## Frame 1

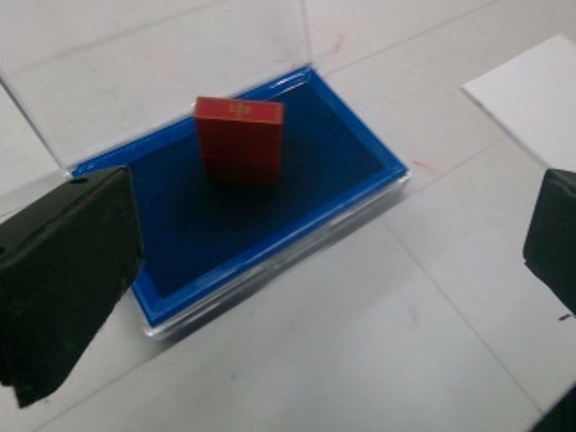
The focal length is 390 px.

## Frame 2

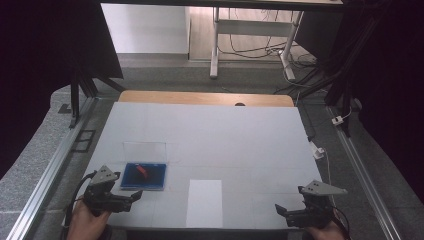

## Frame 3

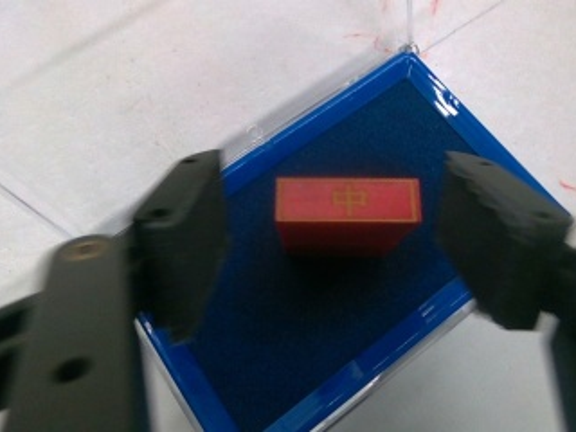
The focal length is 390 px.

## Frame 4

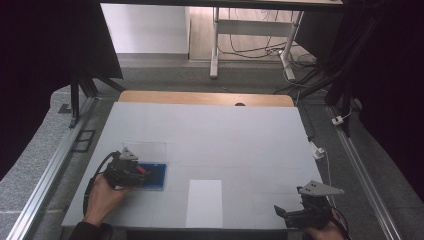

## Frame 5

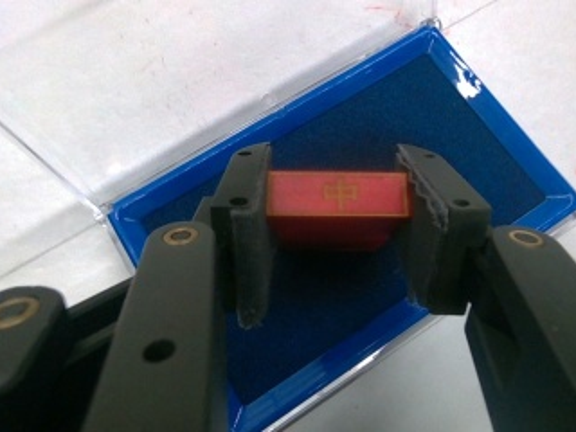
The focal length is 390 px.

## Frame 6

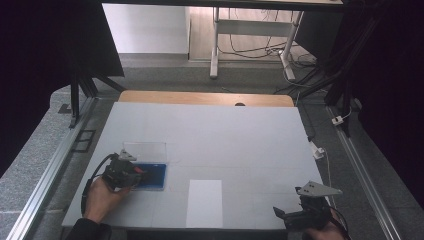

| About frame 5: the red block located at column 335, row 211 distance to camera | 84 mm |
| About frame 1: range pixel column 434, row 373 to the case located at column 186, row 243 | 117 mm |
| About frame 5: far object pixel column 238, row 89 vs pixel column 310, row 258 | Pixel column 238, row 89 |
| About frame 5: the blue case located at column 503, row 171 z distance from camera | 127 mm |
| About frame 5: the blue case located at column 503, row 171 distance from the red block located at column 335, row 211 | 76 mm |
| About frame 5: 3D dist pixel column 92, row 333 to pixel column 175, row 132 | 96 mm |
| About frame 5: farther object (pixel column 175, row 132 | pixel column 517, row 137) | Pixel column 175, row 132 |
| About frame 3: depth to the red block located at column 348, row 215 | 88 mm |
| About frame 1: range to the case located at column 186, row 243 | 166 mm |
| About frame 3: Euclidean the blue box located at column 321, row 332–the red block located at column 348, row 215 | 48 mm |
